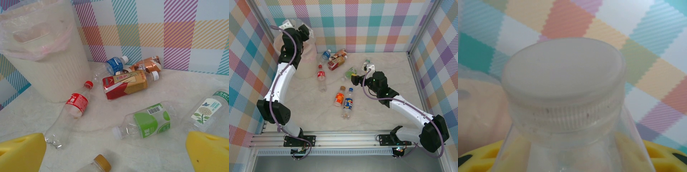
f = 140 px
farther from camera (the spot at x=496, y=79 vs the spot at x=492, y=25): spot at x=496, y=79
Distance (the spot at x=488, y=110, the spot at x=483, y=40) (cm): 16.7
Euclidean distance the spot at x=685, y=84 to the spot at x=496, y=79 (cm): 49.2
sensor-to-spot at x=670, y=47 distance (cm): 31.0
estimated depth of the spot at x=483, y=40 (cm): 33.5
